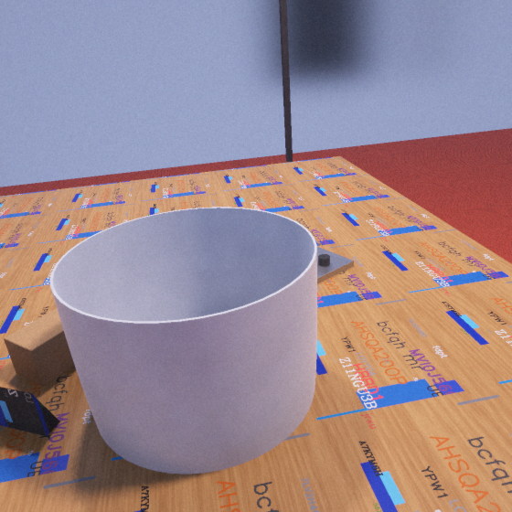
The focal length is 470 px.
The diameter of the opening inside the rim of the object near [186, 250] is 24.2 cm.
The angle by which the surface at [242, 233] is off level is 90°.
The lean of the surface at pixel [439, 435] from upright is 90°.
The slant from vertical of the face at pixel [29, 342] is 90°.
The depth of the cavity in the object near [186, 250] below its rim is 15.6 cm.
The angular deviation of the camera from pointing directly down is 65°.
